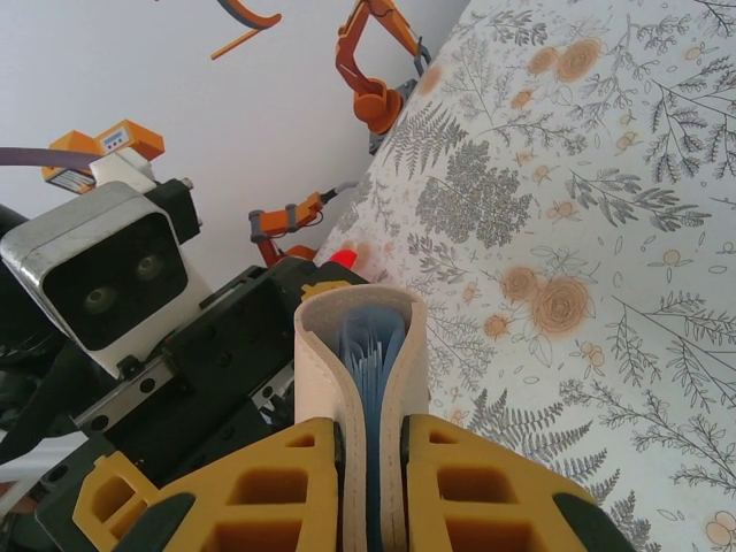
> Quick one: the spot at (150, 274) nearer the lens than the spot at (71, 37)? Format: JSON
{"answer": true}
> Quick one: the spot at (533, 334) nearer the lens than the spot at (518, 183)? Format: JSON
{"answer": true}
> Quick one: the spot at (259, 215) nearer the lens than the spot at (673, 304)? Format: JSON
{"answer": false}
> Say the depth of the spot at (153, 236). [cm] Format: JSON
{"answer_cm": 14.4}
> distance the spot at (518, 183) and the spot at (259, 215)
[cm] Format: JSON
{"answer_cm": 41.6}
